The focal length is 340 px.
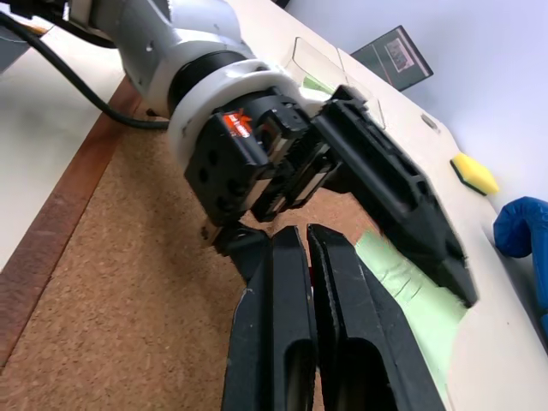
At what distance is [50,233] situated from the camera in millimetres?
159

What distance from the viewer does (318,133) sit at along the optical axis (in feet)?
0.395

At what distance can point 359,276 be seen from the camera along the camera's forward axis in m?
0.070

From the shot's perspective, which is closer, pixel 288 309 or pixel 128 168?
pixel 288 309

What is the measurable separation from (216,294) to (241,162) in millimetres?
104

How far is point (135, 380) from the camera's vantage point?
0.144m

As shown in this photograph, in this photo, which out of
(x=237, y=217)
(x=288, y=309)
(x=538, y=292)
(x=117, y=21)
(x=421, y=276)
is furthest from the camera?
(x=538, y=292)

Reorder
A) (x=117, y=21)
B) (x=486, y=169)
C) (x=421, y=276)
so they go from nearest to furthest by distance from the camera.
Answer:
(x=421, y=276) < (x=117, y=21) < (x=486, y=169)

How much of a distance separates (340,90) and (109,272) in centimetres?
13.7

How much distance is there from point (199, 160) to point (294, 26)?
1.993 ft

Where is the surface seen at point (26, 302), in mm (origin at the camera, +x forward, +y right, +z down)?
(137, -101, 41)

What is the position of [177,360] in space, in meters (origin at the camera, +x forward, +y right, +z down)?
(0.159, -0.044, 0.075)

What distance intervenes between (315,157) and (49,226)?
13.1cm

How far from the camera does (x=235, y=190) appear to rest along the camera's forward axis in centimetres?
12.3

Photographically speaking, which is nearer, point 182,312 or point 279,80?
point 279,80

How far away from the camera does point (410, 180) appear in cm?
10.2

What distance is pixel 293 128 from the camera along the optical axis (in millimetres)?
117

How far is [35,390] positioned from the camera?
0.405 ft

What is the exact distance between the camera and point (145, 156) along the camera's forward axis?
0.224m

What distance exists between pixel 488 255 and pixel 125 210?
1.754 feet

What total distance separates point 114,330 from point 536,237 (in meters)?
0.567

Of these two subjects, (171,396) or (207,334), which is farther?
(207,334)

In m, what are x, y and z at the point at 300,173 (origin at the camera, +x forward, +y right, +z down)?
(0.146, 0.014, -0.014)
